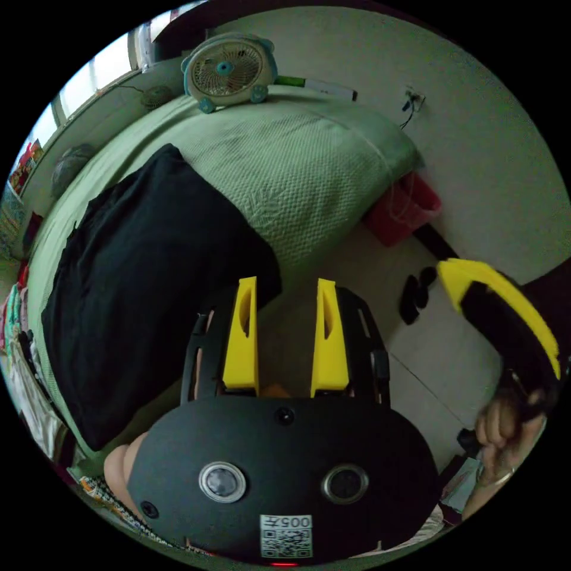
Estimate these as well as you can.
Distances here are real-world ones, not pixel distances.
The distance separating point [269, 298] and point [266, 281] is roughly 3 centimetres.
The camera depth at point [266, 281] is 25 centimetres.
Point [269, 298] lies at roughly 27 centimetres from the camera.
